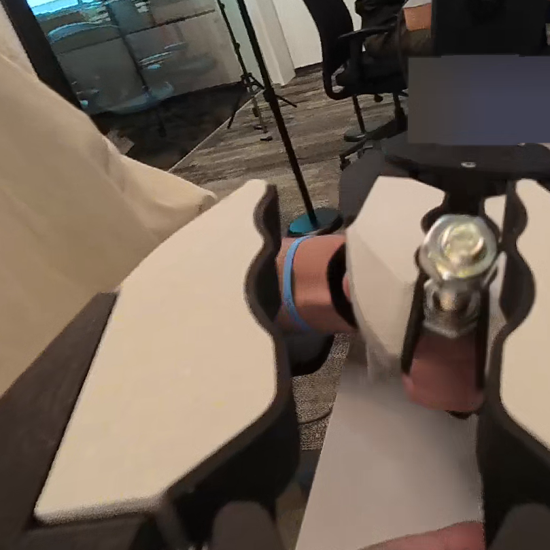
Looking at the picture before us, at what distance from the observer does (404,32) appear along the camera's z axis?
1.967 metres

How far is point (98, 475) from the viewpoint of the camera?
72 mm

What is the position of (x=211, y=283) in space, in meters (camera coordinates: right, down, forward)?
(-0.009, 0.001, 0.097)

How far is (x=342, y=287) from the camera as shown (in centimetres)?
32.1

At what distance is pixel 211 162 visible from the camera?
3595mm

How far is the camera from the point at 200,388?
0.261 feet

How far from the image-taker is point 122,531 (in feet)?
0.217

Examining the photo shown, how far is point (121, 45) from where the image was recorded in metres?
4.359

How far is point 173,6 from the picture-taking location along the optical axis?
14.447ft

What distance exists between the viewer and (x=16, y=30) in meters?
0.711
